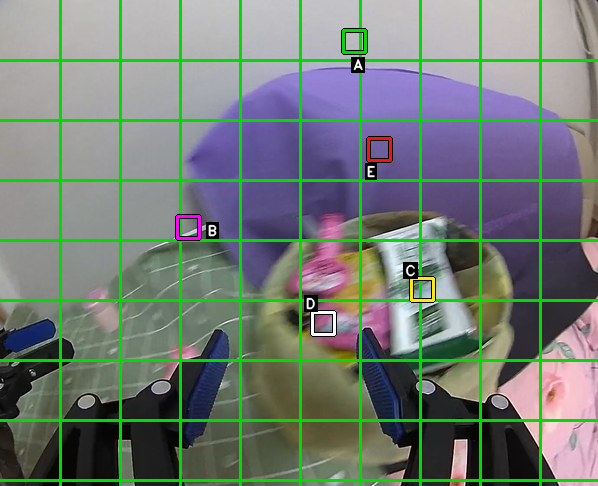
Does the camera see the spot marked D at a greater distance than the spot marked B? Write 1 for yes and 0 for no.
0
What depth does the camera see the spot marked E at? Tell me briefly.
Depth: 312 millimetres.
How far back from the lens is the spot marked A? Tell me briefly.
Around 344 millimetres.
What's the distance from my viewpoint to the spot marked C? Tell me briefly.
Depth: 191 millimetres.
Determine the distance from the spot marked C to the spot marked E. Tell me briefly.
Approximately 194 millimetres.
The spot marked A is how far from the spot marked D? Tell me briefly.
Around 427 millimetres.
